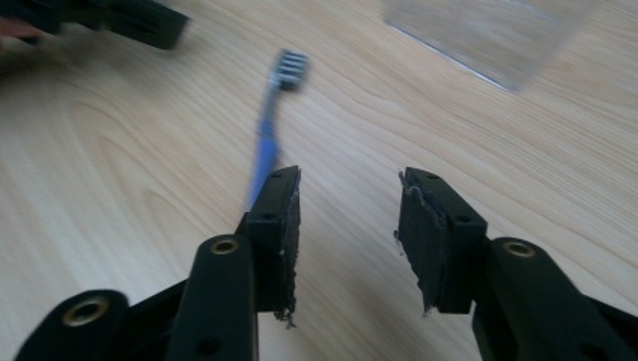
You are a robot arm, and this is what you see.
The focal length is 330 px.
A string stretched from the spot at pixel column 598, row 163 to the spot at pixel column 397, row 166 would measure 0.10 m.
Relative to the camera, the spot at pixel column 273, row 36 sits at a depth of 0.22 m.
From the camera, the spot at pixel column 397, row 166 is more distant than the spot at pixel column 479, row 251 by 0.10 m.
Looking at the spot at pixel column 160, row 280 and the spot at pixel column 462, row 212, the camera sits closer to the spot at pixel column 462, row 212.
